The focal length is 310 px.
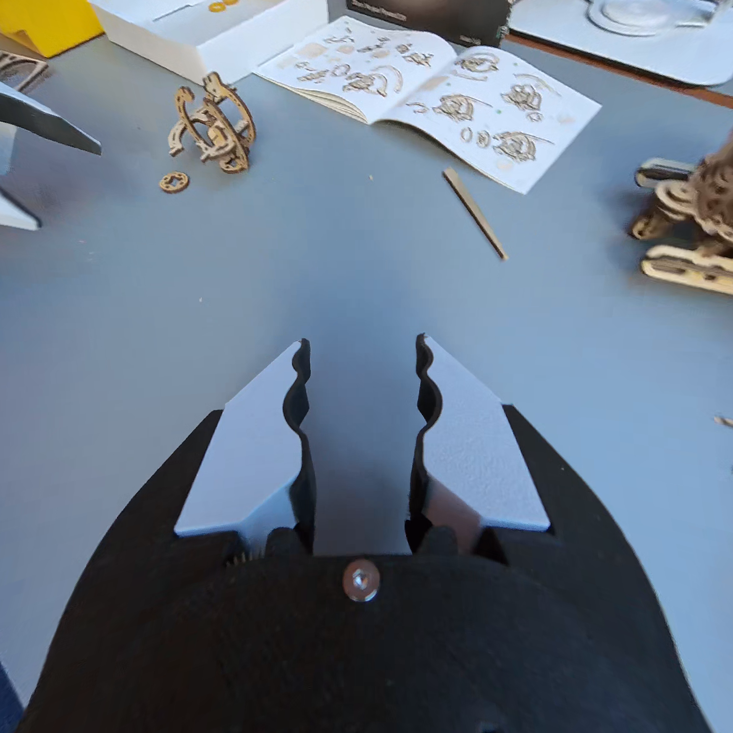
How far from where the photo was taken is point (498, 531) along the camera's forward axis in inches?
2.42

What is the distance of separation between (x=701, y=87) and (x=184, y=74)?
0.487 metres

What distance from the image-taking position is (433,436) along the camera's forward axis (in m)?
0.082

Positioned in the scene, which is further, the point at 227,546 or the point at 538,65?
the point at 538,65

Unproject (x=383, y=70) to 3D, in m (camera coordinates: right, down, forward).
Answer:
(0.016, -0.274, 0.285)

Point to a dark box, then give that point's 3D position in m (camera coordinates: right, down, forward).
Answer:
(428, 16), at (0.065, -0.365, 0.320)

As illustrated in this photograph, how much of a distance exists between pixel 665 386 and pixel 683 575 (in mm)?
90

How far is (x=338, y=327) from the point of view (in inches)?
7.44

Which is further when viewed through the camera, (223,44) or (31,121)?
(223,44)

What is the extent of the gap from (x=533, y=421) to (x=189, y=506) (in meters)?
0.158

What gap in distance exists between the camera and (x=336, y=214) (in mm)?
228

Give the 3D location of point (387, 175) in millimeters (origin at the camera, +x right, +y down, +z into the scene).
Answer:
(17, -151, 243)

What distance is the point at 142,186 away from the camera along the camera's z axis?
0.248 meters

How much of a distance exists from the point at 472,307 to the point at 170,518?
180mm

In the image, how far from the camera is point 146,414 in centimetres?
17.0

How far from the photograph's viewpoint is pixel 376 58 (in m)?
0.298

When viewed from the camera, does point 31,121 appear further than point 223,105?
No

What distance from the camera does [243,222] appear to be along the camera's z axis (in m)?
0.228
